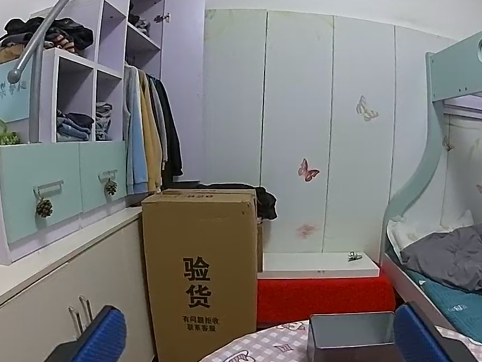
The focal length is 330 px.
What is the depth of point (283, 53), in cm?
176.5
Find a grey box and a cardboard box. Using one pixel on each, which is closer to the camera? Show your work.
Grey box: at (354, 333), depth ≈ 51.0 cm
Cardboard box: at (199, 234), depth ≈ 124.0 cm
Depths: 51.0 < 124.0
Closer: grey box
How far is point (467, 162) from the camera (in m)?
1.851
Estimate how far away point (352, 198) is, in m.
1.931
